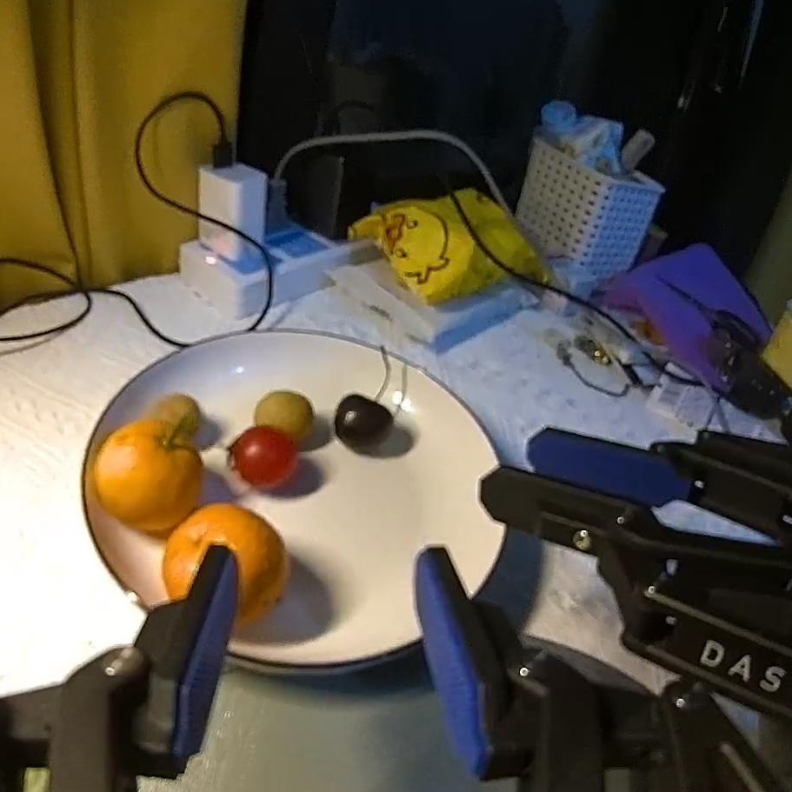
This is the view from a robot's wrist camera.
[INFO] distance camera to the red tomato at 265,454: 0.218 metres
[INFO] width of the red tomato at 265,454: 0.026 metres
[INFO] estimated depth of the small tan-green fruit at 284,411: 0.235 metres
